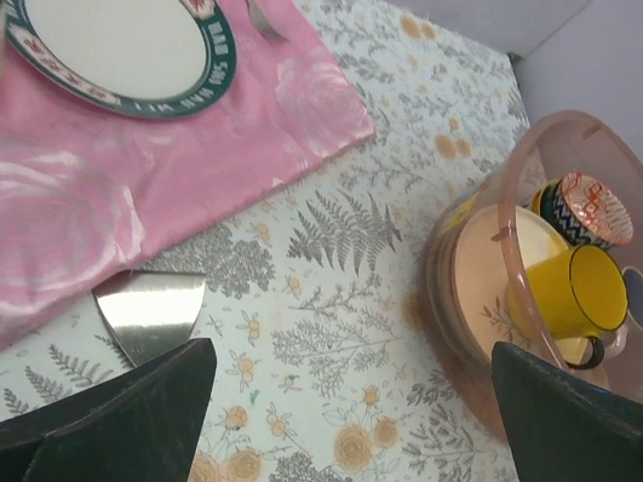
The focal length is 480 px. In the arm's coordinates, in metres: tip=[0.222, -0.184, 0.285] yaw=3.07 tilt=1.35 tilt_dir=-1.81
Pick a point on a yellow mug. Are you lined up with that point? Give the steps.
Yellow mug: pixel (579, 290)
Where the gripper would land, going straight down: (142, 437)
Offset right in the image: about 0.325 m
Offset up in the image: about 0.144 m
Image right, in the arm's axes = (cos(yaw), sin(yaw)) = (cos(3.07), sin(3.07)) = (-0.997, 0.072)
Image up, in the arm's axes = (-sin(yaw), cos(yaw)) = (-0.072, -0.997)
Move = offset right * image right + offset up * image up = 0.325 * (-0.997, 0.072) + 0.144 * (-0.072, -0.997) = (-0.334, -0.120) m
Goal = tip + move = (0.222, -0.184) + (-0.334, -0.120) = (-0.112, -0.304) m
Length of the move = sqrt((-0.334)^2 + (-0.120)^2) = 0.355 m
Lined up (within 0.02 m)? 0.355 >= 0.02, so no
